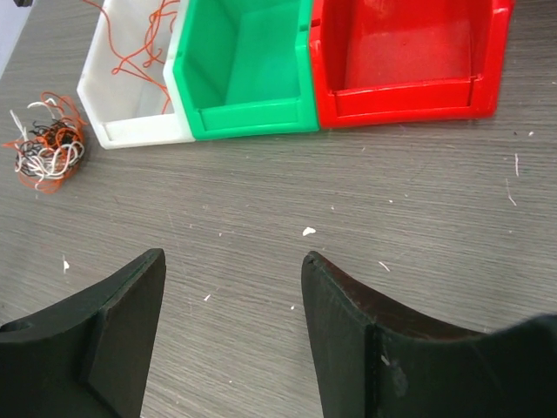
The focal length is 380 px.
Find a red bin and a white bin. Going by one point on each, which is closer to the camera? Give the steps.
Red bin: pixel (407, 54), depth ≈ 31.9 cm
White bin: pixel (124, 100), depth ≈ 42.7 cm
Depths: 31.9 < 42.7
Answer: red bin
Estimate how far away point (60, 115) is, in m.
0.519
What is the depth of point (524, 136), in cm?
26.3
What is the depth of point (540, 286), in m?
0.234
